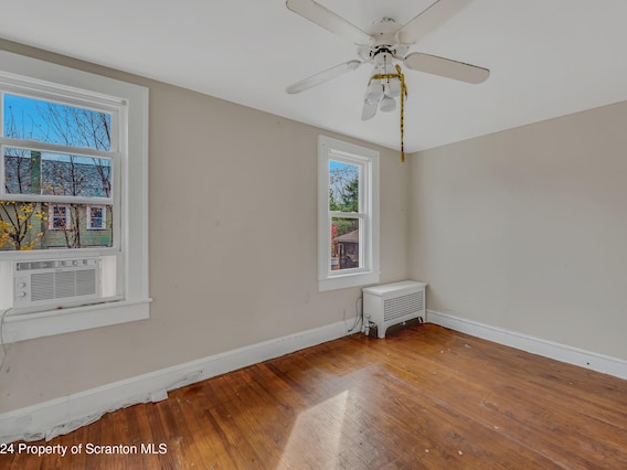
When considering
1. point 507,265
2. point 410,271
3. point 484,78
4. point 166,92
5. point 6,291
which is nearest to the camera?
point 484,78

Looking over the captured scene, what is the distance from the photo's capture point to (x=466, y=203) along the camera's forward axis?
339 cm

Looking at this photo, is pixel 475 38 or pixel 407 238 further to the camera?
pixel 407 238

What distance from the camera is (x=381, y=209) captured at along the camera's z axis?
375 cm

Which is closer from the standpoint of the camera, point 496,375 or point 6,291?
point 6,291

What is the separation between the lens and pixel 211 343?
2489 mm

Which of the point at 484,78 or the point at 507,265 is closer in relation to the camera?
the point at 484,78

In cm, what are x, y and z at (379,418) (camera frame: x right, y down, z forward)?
(45, 124, 189)

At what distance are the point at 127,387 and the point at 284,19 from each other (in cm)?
261

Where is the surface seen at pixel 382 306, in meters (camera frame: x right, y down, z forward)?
(0.81, 0.82, 3.25)

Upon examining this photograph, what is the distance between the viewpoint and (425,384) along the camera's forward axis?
7.54ft

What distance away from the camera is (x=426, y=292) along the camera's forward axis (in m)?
3.85

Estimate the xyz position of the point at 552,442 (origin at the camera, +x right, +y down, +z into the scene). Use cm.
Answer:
(143, 124, 163)

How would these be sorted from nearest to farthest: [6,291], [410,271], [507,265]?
[6,291] < [507,265] < [410,271]

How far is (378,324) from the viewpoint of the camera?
3294 millimetres

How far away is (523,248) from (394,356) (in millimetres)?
1776

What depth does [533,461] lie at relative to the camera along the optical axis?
4.92ft

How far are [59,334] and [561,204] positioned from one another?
13.8 ft

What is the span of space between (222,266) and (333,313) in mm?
1410

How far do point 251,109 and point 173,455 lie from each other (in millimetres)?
2626

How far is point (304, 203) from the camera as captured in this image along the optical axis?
3.04m

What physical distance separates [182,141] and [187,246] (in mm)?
848

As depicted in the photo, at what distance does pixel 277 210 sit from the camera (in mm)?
2863
